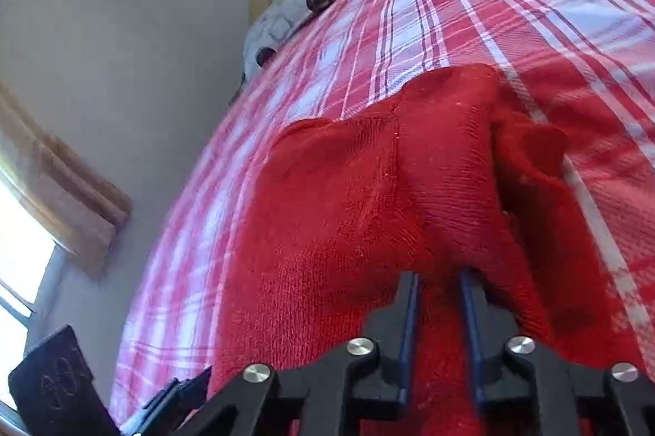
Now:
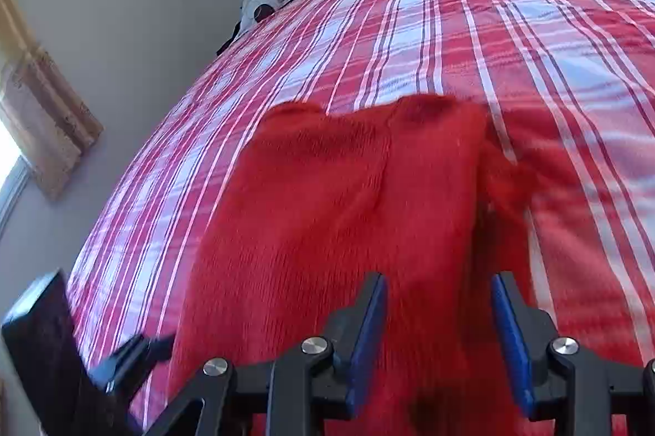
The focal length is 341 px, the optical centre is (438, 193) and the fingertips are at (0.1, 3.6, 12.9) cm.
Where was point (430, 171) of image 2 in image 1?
[443, 145]
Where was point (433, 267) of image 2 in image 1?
[470, 246]
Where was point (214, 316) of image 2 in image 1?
[243, 348]
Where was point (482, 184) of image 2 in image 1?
[502, 151]
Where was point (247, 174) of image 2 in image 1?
[265, 198]
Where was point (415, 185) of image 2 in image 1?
[431, 163]
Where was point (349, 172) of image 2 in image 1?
[363, 168]
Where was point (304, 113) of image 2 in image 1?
[312, 127]
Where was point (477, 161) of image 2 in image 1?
[490, 122]
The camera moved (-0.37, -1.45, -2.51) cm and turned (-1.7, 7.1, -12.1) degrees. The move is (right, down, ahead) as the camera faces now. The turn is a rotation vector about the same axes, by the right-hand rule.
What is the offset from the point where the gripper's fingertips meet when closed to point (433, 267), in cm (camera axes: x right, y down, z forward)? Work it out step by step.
Same point in image 1: (470, 246)
Lens distortion: small
Without the rotation = (470, 246) rotated by (1.7, -7.1, 12.1) degrees = (417, 237)
Disparity in y = 237 − 267 = -30 px
Pixels from centre = 237 − 193 = 44 px
Depth = (focal length × move down − pixels from centre × move ahead) / disparity = (341 × (-1.45) − 44 × (-2.51)) / (-30) = (-494.45 − (-110.44)) / (-30) = -384.01 / (-30) = 12.8 cm
Right of the camera = (x − centre x) × depth / focal length = (433 − 438) × 12.8 / 341 = -0.2 cm
Down from the camera = (y − centre y) × depth / focal length = (267 − 193) × 12.8 / 341 = 2.8 cm
From the fingertips = (right, down, depth) − fingertips = (-0.2, 2.8, 12.8) − (0.1, 3.6, 12.9) = (-0.3, -0.8, -0.1) cm
If I closed now, would that point be between the fingertips? yes
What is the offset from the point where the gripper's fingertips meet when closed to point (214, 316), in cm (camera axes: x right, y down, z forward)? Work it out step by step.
Same point in image 1: (243, 348)
Lens distortion: significant, but it mostly cancels in the depth
Without the rotation = (243, 348) rotated by (1.7, -7.1, 12.1) degrees = (155, 297)
Disparity in x = 155 − 214 = -59 px
Pixels from centre = 155 − 438 = -283 px
Depth = (focal length × move right − pixels from centre × move ahead) / disparity = (341 × (-0.37) − (-283) × (-2.51)) / (-59) = (-126.17 − 710.33) / (-59) = -836.5 / (-59) = 14.2 cm
Right of the camera ≈ -11.7 cm
Down from the camera ≈ 6.5 cm
From the fingertips = (right, down, depth) − fingertips = (-11.7, 6.5, 14.2) − (0.1, 3.6, 12.9) = (-11.8, 2.9, 1.3) cm
If I closed now, would that point be between the fingertips? no
